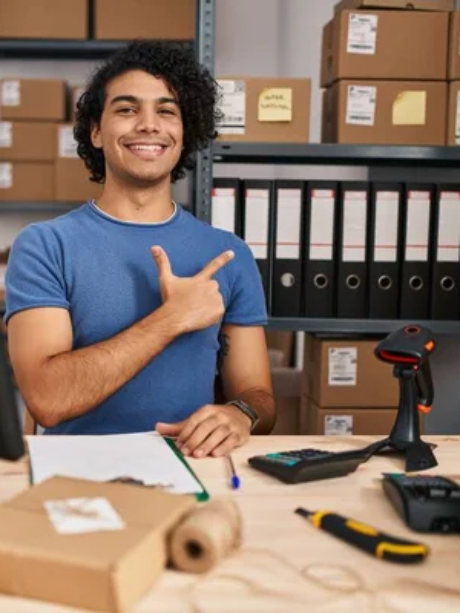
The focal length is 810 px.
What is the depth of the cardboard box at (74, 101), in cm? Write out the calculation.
Opposite edges: (76, 84), (74, 121)
True size ≈ 13.6 cm
Size in the image = sqrt((76 - 74)^2 + (121 - 84)^2) = 37 px
Distance from the camera = focal length * true size / size in the image = 810 * 13.6 / 37 = 297.7 cm
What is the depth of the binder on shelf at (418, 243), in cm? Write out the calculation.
Opposite edges: (421, 183), (414, 320)
True size ≈ 36.2 cm
Size in the image = sqrt((421 - 414)^2 + (320 - 183)^2) = 137 px
Distance from the camera = focal length * true size / size in the image = 810 * 36.2 / 137 = 214.0 cm
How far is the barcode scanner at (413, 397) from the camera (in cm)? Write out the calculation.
Opposite edges: (404, 325), (406, 470)
True size ≈ 21.2 cm
Size in the image = sqrt((406 - 404)^2 + (470 - 325)^2) = 145 px
Distance from the camera = focal length * true size / size in the image = 810 * 21.2 / 145 = 118.4 cm
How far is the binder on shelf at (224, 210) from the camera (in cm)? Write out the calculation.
Opposite edges: (226, 178), (226, 230)
True size ≈ 13.8 cm
Size in the image = 230 - 178 = 52 px
Distance from the camera = focal length * true size / size in the image = 810 * 13.8 / 52 = 215.0 cm
